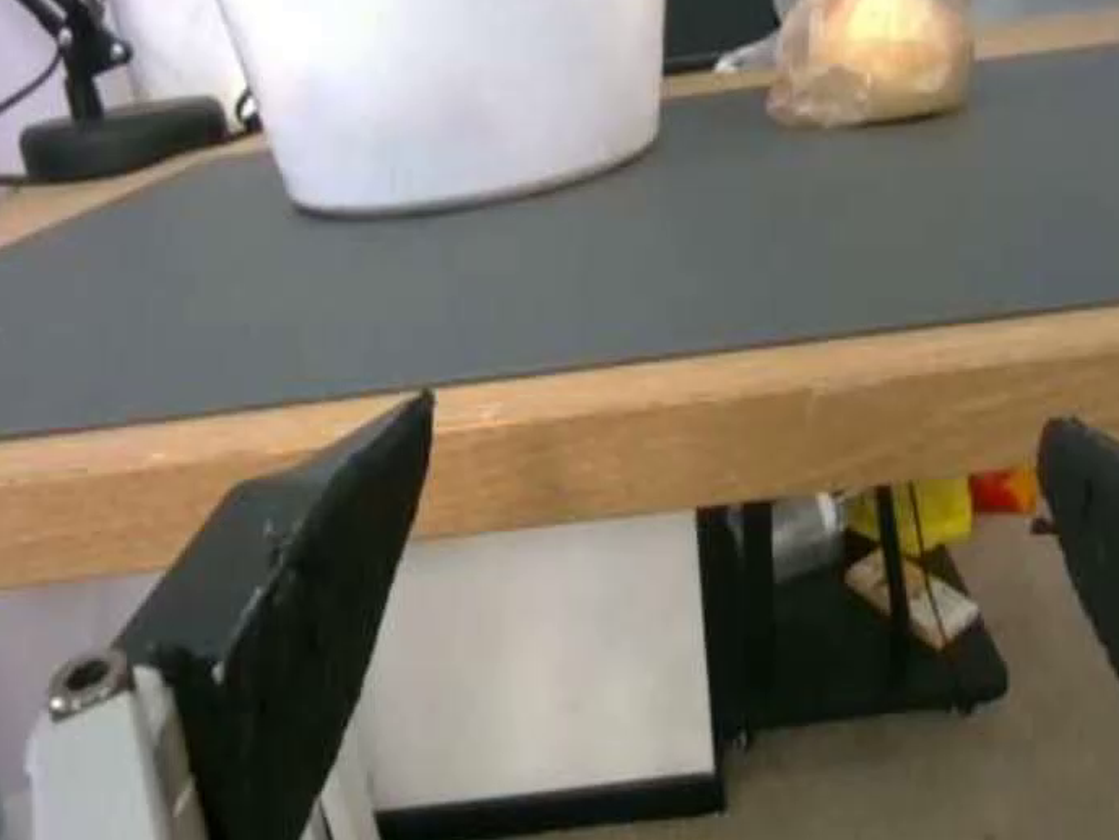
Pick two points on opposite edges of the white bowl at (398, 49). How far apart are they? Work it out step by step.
Actual size ≈ 19.1 cm
Opposite edges: (243, 61), (662, 29)
Apparent size = √((662 − 243)² + (61 − 29)²) = 420 px
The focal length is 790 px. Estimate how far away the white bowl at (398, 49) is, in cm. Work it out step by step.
Depth = focal length × actual size / apparent size = 790 × 19.1 / 420 = 35.9 cm
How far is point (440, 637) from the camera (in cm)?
106.4
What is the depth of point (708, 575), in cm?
108.1
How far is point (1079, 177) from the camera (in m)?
0.299
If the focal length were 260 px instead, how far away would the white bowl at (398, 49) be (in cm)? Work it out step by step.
Depth = focal length × actual size / apparent size = 260 × 19.1 / 420 = 11.8 cm
